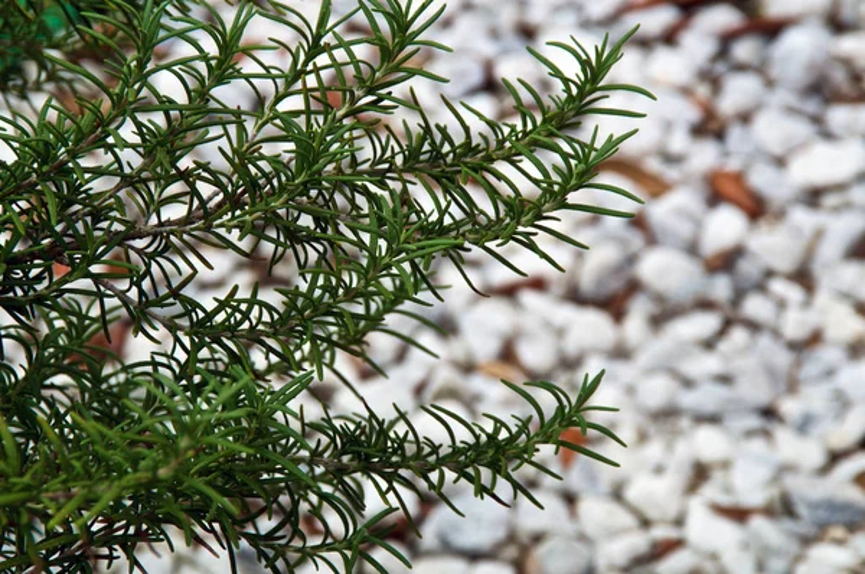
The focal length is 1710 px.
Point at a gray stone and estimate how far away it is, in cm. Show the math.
Pixel: (671, 273)
Endpoints: (639, 260), (702, 286)
Size in pixels = √((702 - 639)² + (286 - 260)²) = 68 px
Actual size ≈ 3.6 cm
Depth = focal length × actual size / size in pixels = 1710 × 3.6 / 68 = 90.5 cm
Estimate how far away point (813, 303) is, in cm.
89.4
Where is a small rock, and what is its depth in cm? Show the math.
Pixel: (711, 400)
Endpoints: (679, 400), (746, 400)
Size in pixels = 746 - 679 = 67 px
Actual size ≈ 3.3 cm
Depth = focal length × actual size / size in pixels = 1710 × 3.3 / 67 = 84.2 cm
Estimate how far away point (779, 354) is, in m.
0.869
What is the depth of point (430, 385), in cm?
85.7
